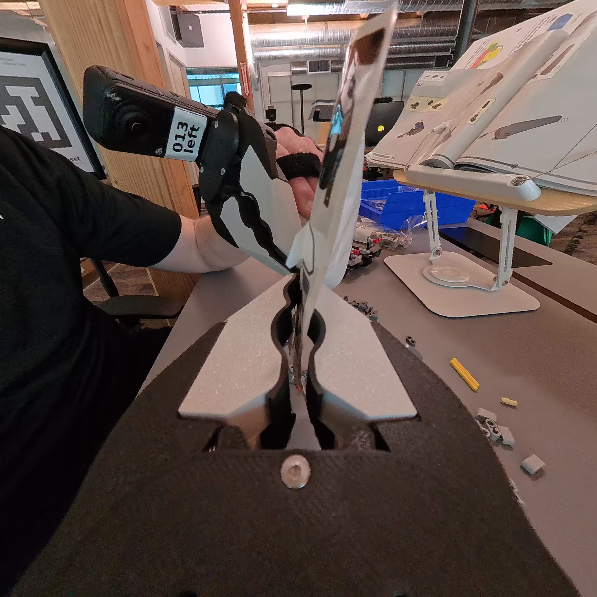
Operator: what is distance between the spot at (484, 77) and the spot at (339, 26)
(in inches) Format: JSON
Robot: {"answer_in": 263.8}
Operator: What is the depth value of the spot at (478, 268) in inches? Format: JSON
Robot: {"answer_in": 18.5}
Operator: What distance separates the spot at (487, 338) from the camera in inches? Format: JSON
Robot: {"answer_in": 12.6}
